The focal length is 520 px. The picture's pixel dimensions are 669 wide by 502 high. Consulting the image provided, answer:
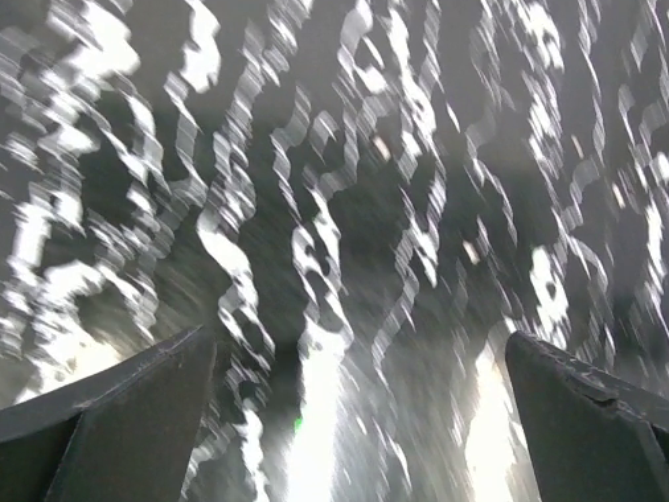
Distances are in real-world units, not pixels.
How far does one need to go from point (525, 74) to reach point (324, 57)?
0.151 metres

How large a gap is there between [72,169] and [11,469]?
256 millimetres

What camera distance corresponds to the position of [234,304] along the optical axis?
0.971 ft

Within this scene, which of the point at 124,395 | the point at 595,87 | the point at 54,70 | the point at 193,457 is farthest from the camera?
the point at 595,87

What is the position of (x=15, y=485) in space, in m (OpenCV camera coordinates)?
(-0.041, 0.031, 0.067)

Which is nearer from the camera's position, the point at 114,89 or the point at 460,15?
the point at 114,89

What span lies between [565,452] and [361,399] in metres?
0.204

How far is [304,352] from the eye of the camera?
300mm

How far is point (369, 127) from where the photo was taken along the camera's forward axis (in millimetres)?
337

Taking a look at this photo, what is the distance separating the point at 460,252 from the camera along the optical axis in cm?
33.5

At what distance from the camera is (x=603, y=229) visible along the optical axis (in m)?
0.366

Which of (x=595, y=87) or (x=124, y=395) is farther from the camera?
(x=595, y=87)

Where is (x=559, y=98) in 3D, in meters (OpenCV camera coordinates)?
(0.168, -0.114, 0.379)

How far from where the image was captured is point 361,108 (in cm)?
33.9

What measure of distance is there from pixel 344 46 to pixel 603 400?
30.4cm

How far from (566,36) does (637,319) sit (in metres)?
0.221

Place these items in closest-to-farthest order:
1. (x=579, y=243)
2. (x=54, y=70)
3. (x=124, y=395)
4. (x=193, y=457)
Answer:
(x=124, y=395)
(x=193, y=457)
(x=54, y=70)
(x=579, y=243)

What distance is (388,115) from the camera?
34.2 cm

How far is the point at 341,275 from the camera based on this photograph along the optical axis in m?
0.314

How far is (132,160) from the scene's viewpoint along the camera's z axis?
29.9cm

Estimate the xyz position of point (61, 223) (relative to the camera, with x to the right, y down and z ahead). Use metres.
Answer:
(-0.145, -0.014, 0.284)

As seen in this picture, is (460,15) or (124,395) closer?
(124,395)

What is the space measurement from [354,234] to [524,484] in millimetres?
194
